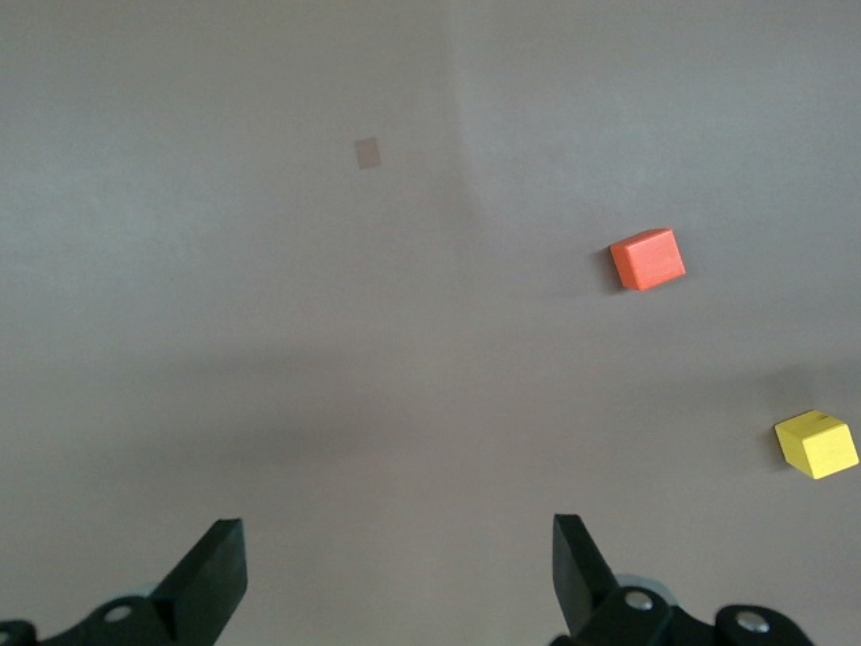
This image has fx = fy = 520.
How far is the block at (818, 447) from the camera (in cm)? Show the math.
True size ≈ 6.5 cm
Opposite edges: (806, 414), (828, 474)
Apparent size = √((828 - 806)² + (474 - 414)²) = 64 px
Distance = focal length · true size / apparent size = 520 · 6.5 / 64 = 52.8 cm
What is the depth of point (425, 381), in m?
0.581
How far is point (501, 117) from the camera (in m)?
0.536
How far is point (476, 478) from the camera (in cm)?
59.8
